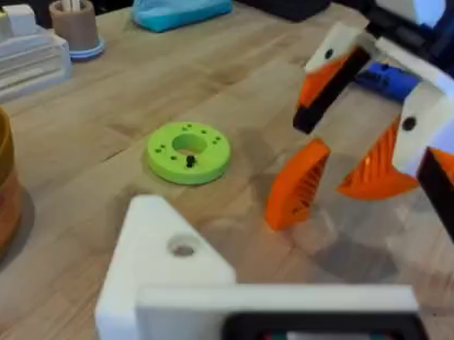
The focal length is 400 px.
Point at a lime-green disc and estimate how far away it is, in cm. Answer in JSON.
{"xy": [183, 137], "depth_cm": 44.1}
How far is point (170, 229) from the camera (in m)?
0.115
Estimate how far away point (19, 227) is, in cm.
33.3
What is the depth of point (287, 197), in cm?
34.5
